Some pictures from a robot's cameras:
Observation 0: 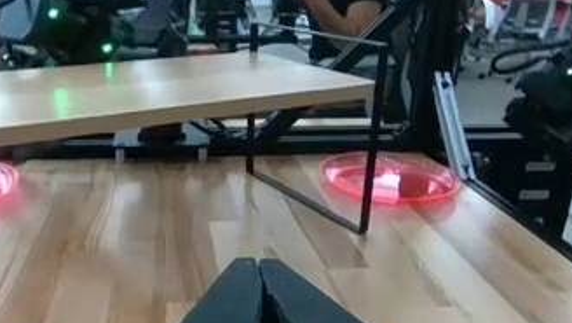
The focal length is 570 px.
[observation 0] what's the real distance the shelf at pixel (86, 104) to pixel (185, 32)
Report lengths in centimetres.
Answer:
37 centimeters
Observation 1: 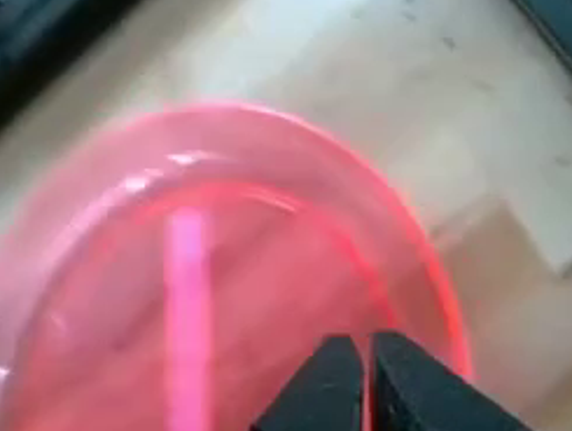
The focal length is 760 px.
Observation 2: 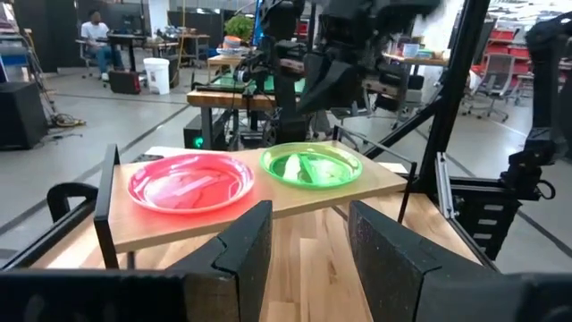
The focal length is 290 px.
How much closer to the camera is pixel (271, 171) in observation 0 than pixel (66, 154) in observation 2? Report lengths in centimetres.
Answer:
202 centimeters
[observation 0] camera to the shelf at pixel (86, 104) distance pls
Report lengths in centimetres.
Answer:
38 centimeters
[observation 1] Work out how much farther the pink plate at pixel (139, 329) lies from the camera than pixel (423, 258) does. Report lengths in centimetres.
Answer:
4 centimeters
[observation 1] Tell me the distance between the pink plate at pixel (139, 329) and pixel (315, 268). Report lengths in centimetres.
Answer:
6 centimeters
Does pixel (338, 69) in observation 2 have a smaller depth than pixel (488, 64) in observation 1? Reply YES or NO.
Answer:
NO
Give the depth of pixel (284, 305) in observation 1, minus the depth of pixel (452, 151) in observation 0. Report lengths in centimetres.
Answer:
-57 centimeters
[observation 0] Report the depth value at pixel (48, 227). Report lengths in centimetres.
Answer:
53 centimeters
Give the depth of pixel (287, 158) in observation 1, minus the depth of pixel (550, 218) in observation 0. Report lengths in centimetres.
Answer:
-68 centimeters
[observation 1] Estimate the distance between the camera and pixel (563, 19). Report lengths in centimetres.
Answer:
15 centimeters
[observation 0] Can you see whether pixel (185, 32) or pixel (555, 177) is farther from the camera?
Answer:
pixel (555, 177)
